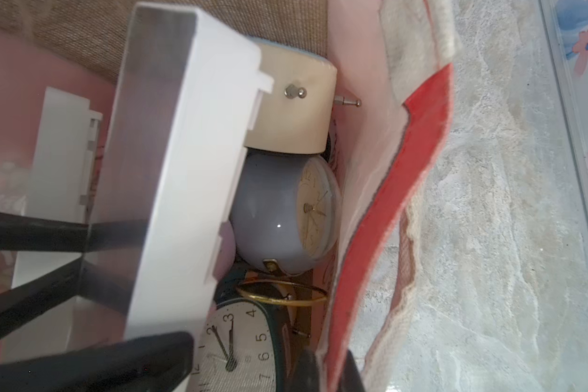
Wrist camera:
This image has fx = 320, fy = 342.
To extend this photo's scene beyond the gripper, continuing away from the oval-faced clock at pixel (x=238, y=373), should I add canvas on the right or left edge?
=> right
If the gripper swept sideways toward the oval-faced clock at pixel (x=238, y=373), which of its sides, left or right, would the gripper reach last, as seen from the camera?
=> left
